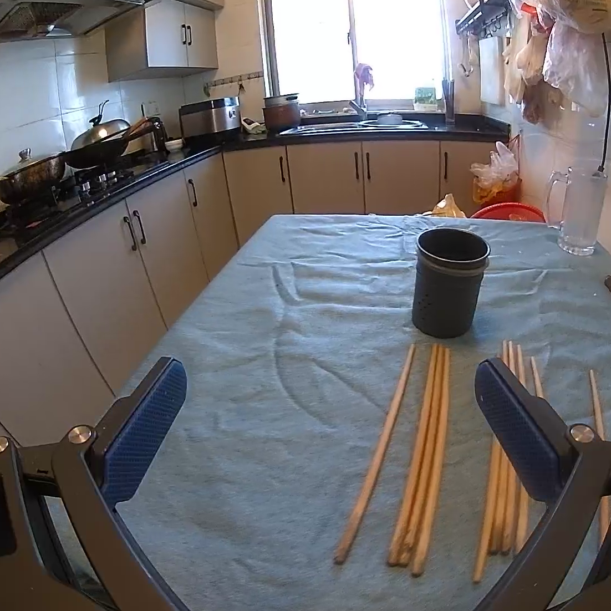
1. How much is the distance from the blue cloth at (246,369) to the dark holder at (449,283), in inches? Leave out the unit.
9.0
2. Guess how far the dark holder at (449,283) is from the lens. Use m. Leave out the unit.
0.329
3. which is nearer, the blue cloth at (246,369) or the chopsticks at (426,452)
chopsticks
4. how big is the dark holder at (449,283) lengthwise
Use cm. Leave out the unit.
12.7
